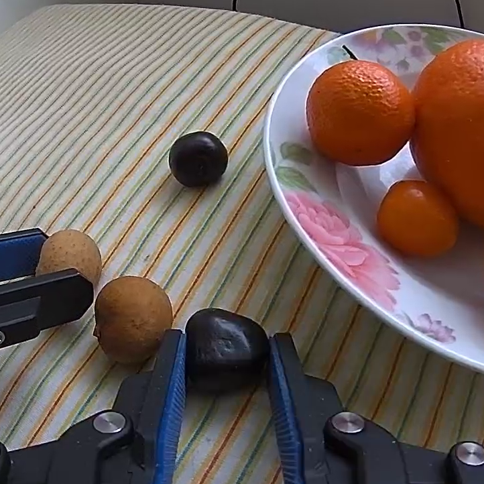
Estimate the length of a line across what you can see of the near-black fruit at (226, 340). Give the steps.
Actual size ≈ 2.4 cm
Opposite edges: (226, 310), (228, 392)
Apparent size = sqrt((228 - 226)^2 + (392 - 310)^2) = 82 px
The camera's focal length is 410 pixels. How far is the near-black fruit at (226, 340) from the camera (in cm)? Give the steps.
Depth = focal length * actual size / apparent size = 410 * 2.4 / 82 = 12.0 cm
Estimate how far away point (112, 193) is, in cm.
17.8
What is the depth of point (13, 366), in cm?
13.4
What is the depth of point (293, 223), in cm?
11.3
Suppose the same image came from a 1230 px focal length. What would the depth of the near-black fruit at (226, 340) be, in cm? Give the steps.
Depth = focal length * actual size / apparent size = 1230 * 2.4 / 82 = 36.0 cm
